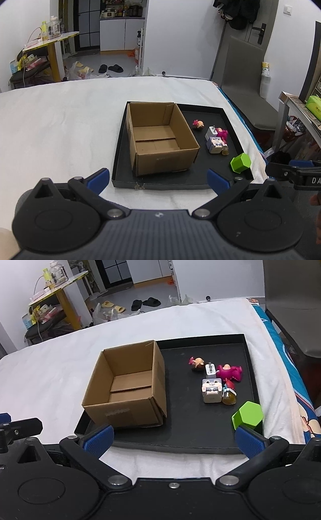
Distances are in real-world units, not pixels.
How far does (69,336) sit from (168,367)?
2.275 feet

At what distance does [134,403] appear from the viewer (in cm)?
34.5

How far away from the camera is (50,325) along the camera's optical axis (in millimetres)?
1432

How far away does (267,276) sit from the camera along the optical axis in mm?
649

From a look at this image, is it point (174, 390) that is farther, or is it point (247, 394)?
point (174, 390)

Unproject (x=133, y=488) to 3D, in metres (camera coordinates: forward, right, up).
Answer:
(0.056, -0.009, -0.033)

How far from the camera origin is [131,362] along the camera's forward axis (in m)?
0.516

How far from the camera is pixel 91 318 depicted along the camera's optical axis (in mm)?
2024

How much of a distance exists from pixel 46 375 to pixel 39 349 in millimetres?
387

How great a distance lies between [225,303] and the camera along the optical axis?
0.714 meters

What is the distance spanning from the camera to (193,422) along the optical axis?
15.66 inches

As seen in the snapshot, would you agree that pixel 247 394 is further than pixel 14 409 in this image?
No

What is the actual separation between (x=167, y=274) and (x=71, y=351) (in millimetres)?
2321

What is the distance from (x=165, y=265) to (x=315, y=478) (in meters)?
2.944

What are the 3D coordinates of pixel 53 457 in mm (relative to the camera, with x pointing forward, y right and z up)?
(82, -55, -35)

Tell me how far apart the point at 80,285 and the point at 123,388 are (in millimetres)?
3024

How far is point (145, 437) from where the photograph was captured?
1.305 ft

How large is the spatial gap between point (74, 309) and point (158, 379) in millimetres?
1866

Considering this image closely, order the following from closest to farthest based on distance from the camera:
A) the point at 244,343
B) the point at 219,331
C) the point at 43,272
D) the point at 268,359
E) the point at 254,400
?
the point at 254,400, the point at 268,359, the point at 244,343, the point at 219,331, the point at 43,272

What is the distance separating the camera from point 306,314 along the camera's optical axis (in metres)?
0.598

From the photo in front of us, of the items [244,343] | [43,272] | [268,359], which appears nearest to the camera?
[268,359]

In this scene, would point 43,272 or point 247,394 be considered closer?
point 247,394

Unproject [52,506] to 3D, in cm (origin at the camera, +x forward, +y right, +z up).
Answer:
(4.2, -3.3, -3.5)
